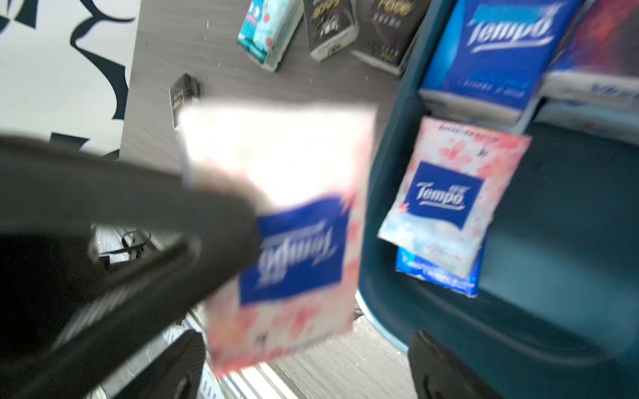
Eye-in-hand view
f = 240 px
[INFO] the surface at [253, 26] range from camera: 26.4 cm
[INFO] foreground pick, the surface at [521, 42] vs the surface at [440, 321]: The surface at [521, 42]
[INFO] the surface at [277, 397] camera depth: 28.3 cm
[INFO] range delta the surface at [400, 230] minus the surface at [343, 180]: 7.3 cm
[INFO] point-to-point distance the surface at [400, 230]–the surface at [253, 26]: 25.8 cm
[INFO] range to the surface at [204, 81]: 36.4 cm
